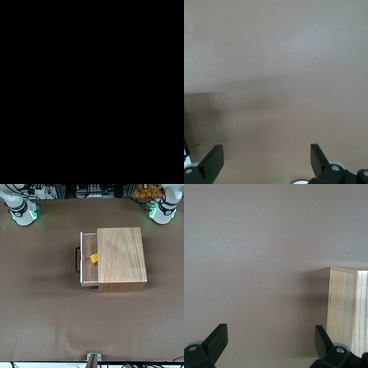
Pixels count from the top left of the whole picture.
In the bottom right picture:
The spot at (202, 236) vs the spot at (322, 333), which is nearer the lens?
The spot at (322, 333).
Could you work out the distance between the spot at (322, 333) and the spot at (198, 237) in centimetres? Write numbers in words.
Sixty-three centimetres.
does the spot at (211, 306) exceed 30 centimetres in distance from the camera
Yep.
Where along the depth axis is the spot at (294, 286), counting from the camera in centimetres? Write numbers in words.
Sixty-three centimetres.
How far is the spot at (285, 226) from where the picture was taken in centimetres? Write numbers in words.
Sixty centimetres.
